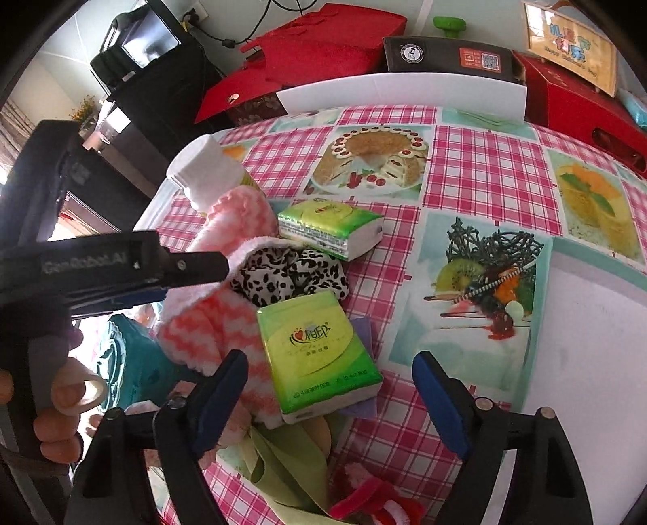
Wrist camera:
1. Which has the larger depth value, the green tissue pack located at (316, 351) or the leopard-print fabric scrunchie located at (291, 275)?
The leopard-print fabric scrunchie, by depth.
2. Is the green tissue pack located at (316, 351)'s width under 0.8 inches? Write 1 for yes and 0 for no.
0
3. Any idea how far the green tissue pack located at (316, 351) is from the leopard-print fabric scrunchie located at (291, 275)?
~6.2 centimeters
